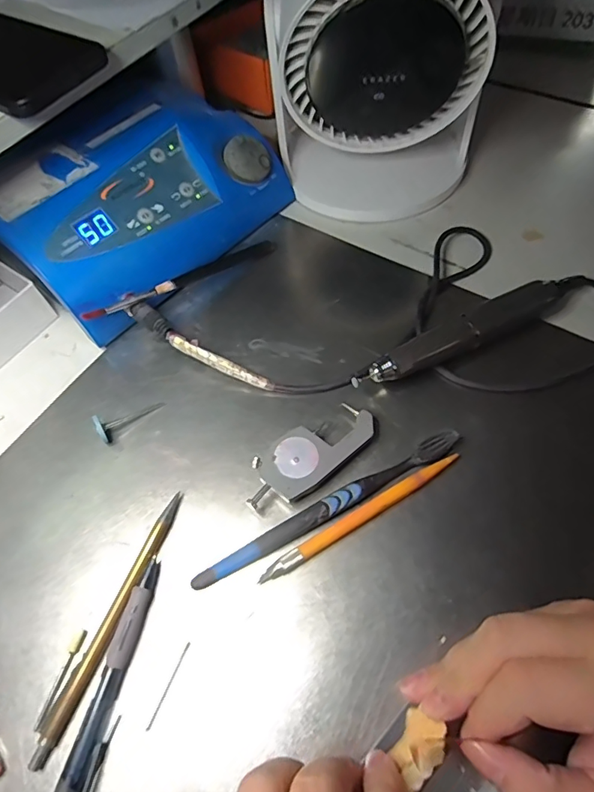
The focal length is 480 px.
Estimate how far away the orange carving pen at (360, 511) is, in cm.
28.7
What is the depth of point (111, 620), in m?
0.27
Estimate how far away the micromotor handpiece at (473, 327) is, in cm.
33.8
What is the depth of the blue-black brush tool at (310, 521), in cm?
28.9
